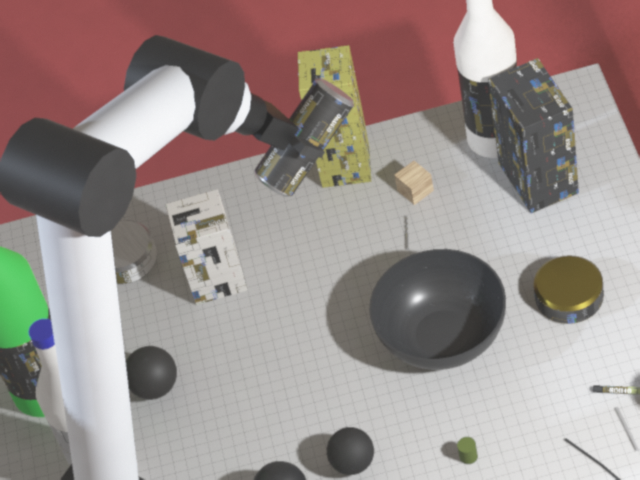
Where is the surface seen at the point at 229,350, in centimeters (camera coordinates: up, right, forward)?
(-13.9, -11.4, 241.8)

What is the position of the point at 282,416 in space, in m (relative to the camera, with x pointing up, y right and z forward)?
(-0.215, -0.046, 2.346)

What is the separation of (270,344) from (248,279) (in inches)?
4.29

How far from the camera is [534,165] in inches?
94.70

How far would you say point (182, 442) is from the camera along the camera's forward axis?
2.345 meters

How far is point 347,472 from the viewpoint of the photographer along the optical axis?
225.3 cm

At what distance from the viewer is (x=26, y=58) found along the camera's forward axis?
3666mm

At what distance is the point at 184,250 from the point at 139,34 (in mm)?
1354

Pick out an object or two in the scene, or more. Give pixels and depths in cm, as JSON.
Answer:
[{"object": "ball", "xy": [350, 451], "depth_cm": 224.0}, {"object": "can", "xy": [132, 251], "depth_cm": 249.3}]

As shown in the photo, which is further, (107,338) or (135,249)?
(135,249)

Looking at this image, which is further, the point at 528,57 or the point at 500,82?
the point at 528,57

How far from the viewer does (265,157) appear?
219.6 centimetres

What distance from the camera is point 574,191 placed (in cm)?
247.7

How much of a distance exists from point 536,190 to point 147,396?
55.5 cm

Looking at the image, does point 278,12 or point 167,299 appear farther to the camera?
point 278,12

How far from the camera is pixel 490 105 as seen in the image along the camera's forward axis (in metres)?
2.459

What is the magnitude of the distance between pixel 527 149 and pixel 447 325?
23.9cm

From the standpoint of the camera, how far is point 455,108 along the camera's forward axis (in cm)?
260.4
